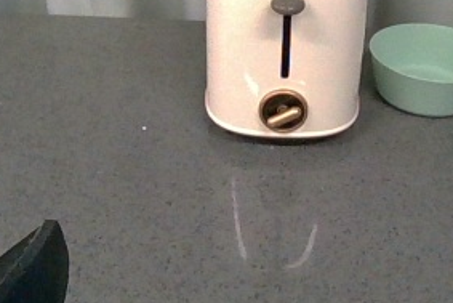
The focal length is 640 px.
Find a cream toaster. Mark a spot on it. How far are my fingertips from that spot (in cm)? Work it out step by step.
Where the fingertips would meet: at (314, 248), depth ≈ 10.2 cm
Cream toaster: at (285, 0), depth ≈ 45.2 cm
Ahead = object depth - fingertip depth = 45.2 - 10.2 = 35.0 cm
Right of the fingertips ≈ 1.0 cm
Down from the fingertips ≈ -10.1 cm
Distance = √(ahead² + right² + down²) = √(35.0² + 1.0² + (-10.1)²) = 36.4 cm
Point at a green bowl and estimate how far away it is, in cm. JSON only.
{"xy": [413, 56], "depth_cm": 67.2}
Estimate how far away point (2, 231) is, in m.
0.455
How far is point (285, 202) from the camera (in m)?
0.488
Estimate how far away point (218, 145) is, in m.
0.551
